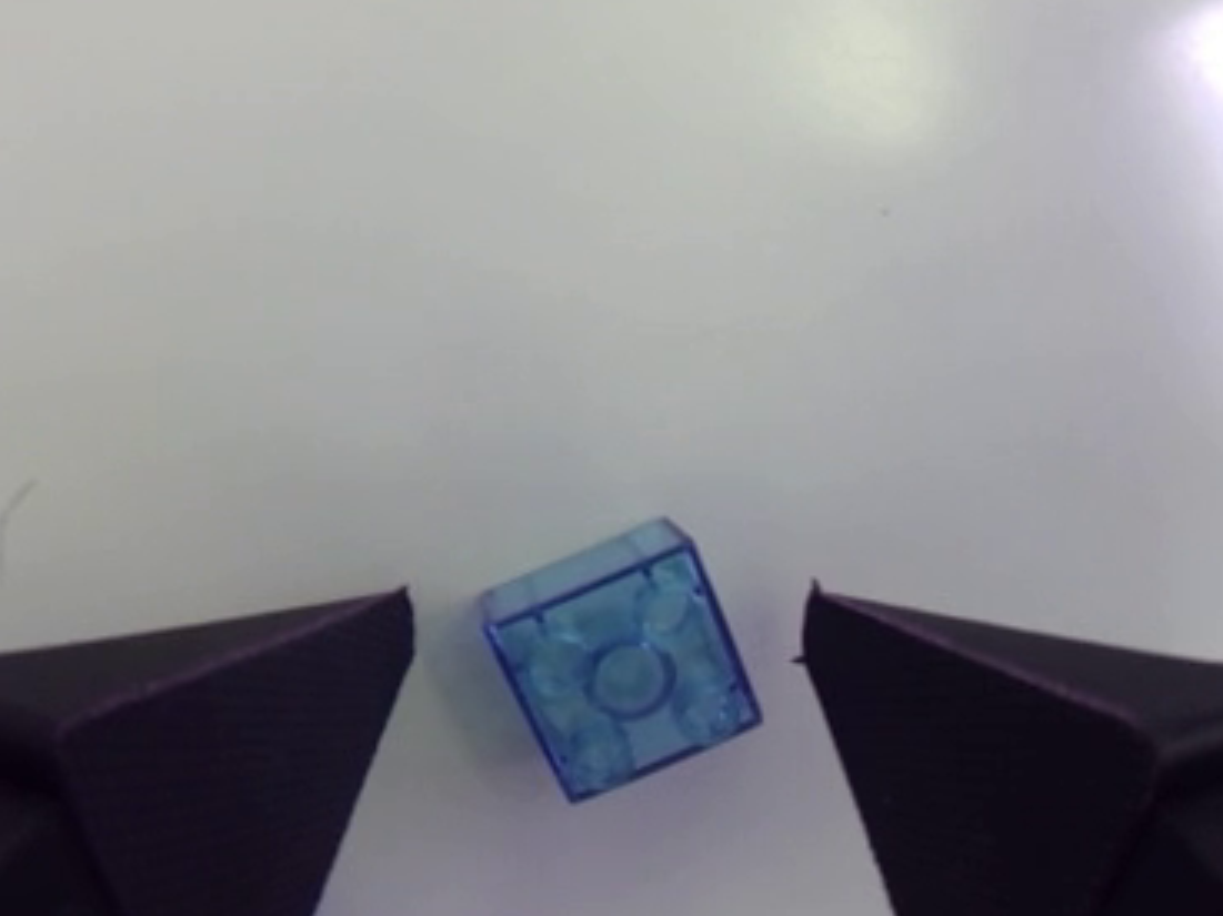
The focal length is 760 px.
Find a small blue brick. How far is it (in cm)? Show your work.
Pixel: (611, 637)
Edge pixels: (522, 702), (721, 616)
Apparent size = √((721 - 522)² + (702 - 616)²) = 217 px
True size ≈ 3.2 cm
Depth = focal length × true size / apparent size = 760 × 3.2 / 217 = 11.2 cm
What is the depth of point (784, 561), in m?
0.122
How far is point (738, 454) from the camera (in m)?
0.120
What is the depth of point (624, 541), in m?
0.116
